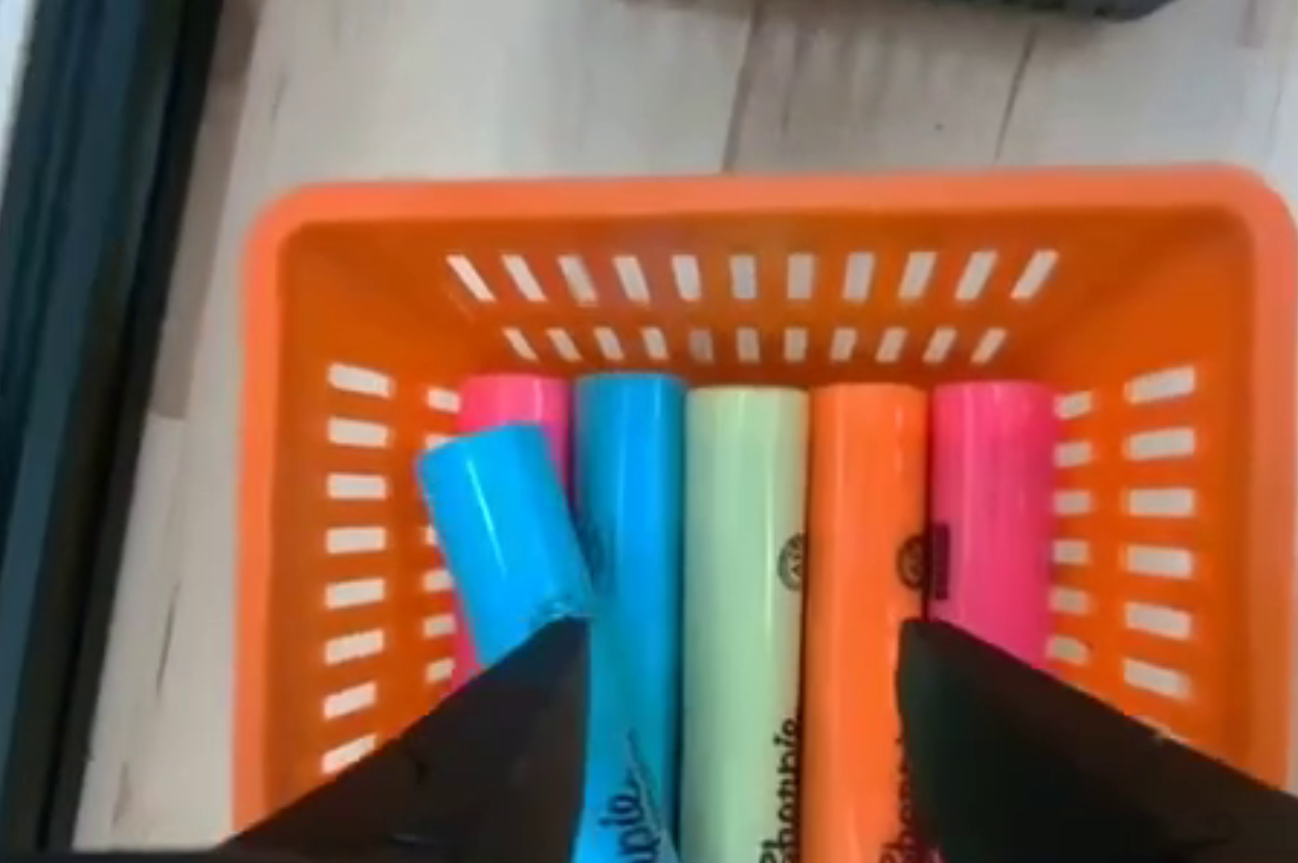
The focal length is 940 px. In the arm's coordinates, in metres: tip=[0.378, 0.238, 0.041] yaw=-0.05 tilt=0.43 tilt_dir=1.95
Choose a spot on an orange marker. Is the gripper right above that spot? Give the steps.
Orange marker: at (870, 412)
Going straight down, the gripper lands at: (770, 645)
Offset right in the image ≈ 0.014 m
Offset up in the image ≈ 0.033 m
Image right, in the arm's axes = (cos(yaw), sin(yaw)) = (cos(-0.05), sin(-0.05)) = (0.999, -0.050)
Image up, in the arm's axes = (-sin(yaw), cos(yaw)) = (0.050, 0.999)
Move = offset right · image right + offset up · image up = 0.014 · (0.999, -0.050) + 0.033 · (0.050, 0.999) = (0.016, 0.032) m
Goal = tip + move = (0.378, 0.238) + (0.016, 0.032) = (0.394, 0.270) m
Distance to move = √(0.016² + 0.032²) = 0.036 m
Lined up (within 0.02 m)? 0.036 ≥ 0.02, so no
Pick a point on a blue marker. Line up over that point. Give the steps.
Blue marker: at (491, 482)
Going straight down, the gripper lands at: (770, 645)
Offset right in the image ≈ -0.035 m
Offset up in the image ≈ 0.022 m
Image right, in the arm's axes = (cos(yaw), sin(yaw)) = (cos(-0.05), sin(-0.05)) = (0.999, -0.050)
Image up, in the arm's axes = (-sin(yaw), cos(yaw)) = (0.050, 0.999)
Move = offset right · image right + offset up · image up = -0.035 · (0.999, -0.050) + 0.022 · (0.050, 0.999) = (-0.034, 0.024) m
Goal = tip + move = (0.378, 0.238) + (-0.034, 0.024) = (0.344, 0.262) m
Distance to move = √((-0.034)² + 0.024²) = 0.042 m
Lined up before moving (within 0.02 m)? 0.042 ≥ 0.02, so no
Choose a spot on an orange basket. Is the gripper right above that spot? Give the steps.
Orange basket: at (1082, 279)
Going straight down, the gripper lands at: (770, 645)
Offset right in the image ≈ 0.038 m
Offset up in the image ≈ 0.045 m
Image right, in the arm's axes = (cos(yaw), sin(yaw)) = (cos(-0.05), sin(-0.05)) = (0.999, -0.050)
Image up, in the arm's axes = (-sin(yaw), cos(yaw)) = (0.050, 0.999)
Move = offset right · image right + offset up · image up = 0.038 · (0.999, -0.050) + 0.045 · (0.050, 0.999) = (0.040, 0.043) m
Goal = tip + move = (0.378, 0.238) + (0.040, 0.043) = (0.418, 0.281) m
Distance to move = √(0.040² + 0.043²) = 0.059 m
Lined up (within 0.02 m)? 0.059 ≥ 0.02, so no
